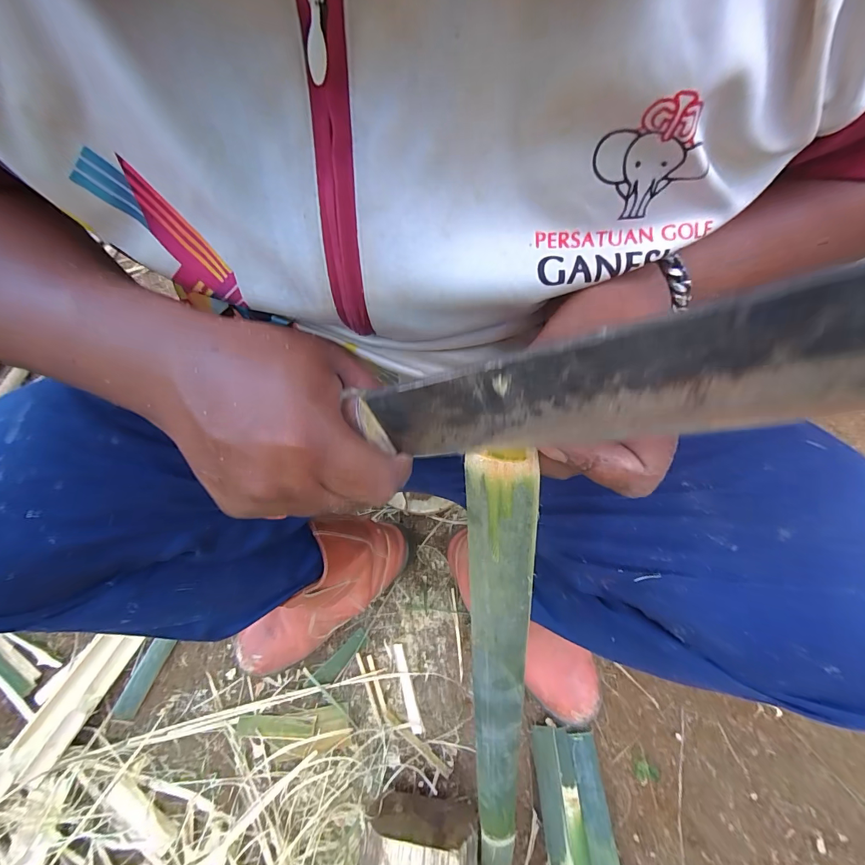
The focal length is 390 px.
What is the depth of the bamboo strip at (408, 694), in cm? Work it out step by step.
Opposite edges: (395, 643), (418, 735)
True size ≈ 13.9 cm
Size in pixels = √((418 − 395)² + (735 − 643)²) = 95 px
Distance from the camera = focal length × true size / size in pixels = 390 × 13.9 / 95 = 57.1 cm
